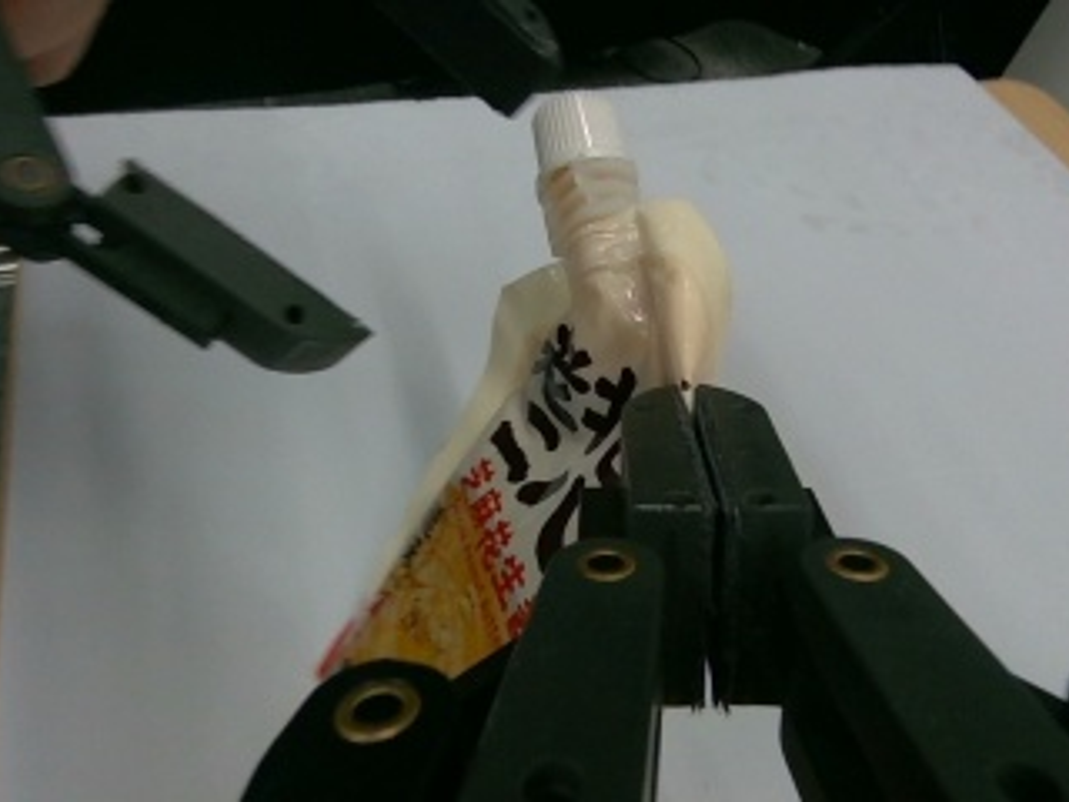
I'm about to grab the white screw cap. How wide is it? (Unit: cm) Digits only.
1.3
How far back from the lens is the white screw cap? (Unit: cm) Digits only.
11.8
